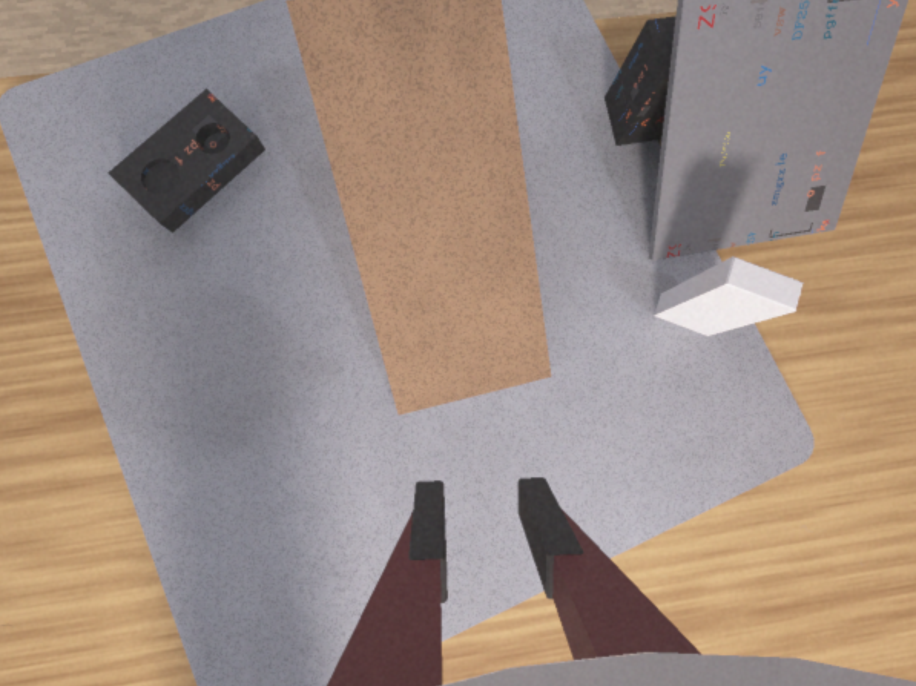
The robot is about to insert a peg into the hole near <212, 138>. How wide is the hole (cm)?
2.1
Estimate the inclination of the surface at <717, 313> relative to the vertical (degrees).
0
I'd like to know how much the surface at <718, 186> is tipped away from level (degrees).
37
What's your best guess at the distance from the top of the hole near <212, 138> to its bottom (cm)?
0.9
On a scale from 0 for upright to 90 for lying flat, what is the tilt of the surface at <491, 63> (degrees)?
64
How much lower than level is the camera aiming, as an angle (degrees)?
80
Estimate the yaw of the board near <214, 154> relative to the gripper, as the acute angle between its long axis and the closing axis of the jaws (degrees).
45
